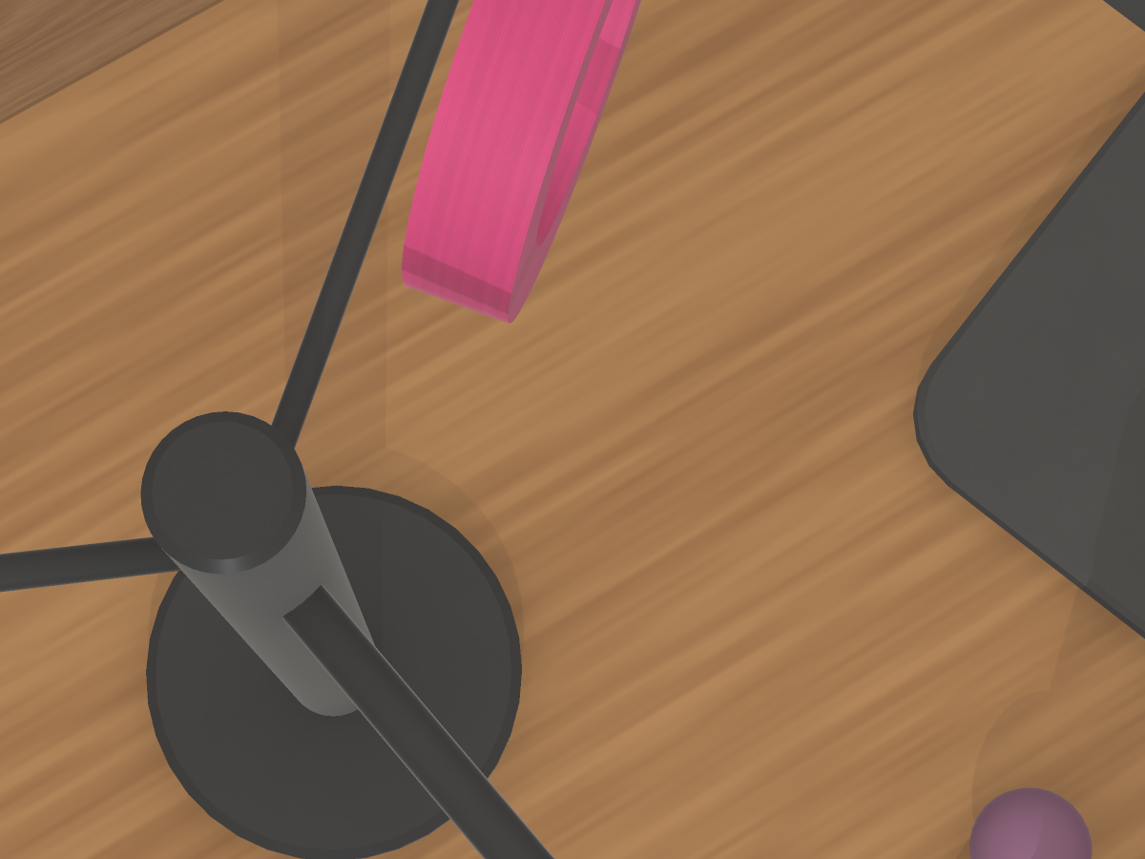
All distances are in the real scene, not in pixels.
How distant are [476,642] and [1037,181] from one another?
0.217m

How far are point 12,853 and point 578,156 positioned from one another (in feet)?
0.865

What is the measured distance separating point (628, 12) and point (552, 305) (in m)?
0.164

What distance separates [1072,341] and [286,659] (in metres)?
0.289

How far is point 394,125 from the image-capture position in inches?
16.51

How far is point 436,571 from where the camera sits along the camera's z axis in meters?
0.671

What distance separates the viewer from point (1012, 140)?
0.717 m

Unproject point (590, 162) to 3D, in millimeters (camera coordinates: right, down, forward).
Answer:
(5, -79, 710)

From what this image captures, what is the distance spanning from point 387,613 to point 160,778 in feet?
0.259

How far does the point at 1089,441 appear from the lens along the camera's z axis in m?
0.689

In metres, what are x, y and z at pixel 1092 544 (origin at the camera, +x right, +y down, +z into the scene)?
(0.148, 0.033, 0.684)

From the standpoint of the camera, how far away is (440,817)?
0.659 meters

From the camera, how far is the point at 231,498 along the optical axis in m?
0.373

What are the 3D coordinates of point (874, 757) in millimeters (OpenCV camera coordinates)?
(86, 93, 680)

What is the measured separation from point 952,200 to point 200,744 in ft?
0.887

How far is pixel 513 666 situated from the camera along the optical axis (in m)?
0.667

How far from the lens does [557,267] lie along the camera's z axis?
2.308 ft

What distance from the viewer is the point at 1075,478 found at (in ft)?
2.255
